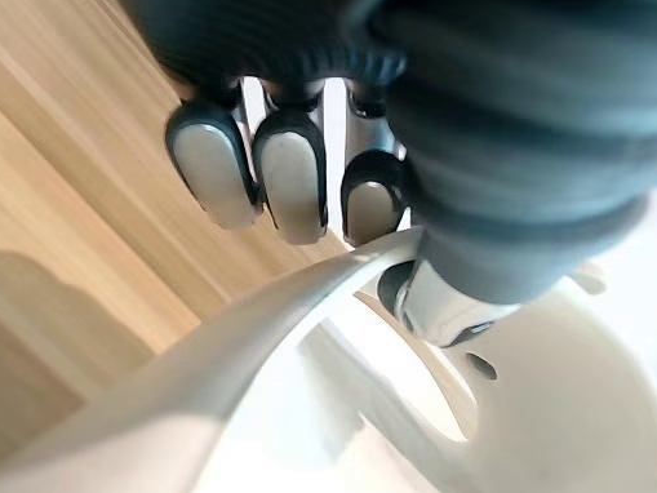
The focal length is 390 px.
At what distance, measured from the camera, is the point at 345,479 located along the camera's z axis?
0.13m

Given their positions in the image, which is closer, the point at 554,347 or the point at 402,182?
the point at 402,182

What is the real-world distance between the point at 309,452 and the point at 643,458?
10.5cm

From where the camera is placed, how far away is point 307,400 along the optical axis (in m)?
0.13

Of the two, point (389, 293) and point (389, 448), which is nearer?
point (389, 293)

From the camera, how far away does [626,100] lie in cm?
4.6

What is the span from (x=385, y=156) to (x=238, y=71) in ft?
0.12

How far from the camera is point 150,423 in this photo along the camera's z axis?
71mm

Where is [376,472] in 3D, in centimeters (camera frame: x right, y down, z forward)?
(1.8, 8.2, 13.6)

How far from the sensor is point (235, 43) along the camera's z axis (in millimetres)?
70

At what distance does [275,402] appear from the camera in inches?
4.82

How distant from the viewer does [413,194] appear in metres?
0.07

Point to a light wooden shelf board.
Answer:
[45, 172]

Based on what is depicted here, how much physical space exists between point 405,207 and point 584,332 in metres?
0.06

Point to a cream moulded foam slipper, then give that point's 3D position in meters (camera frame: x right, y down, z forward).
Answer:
(315, 469), at (-0.004, 0.077, 0.129)

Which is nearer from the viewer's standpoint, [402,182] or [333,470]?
[402,182]

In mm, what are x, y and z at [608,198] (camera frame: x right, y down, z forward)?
(37, -6, 54)

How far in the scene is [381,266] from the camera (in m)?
0.09

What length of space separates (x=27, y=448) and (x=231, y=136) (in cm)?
10.6
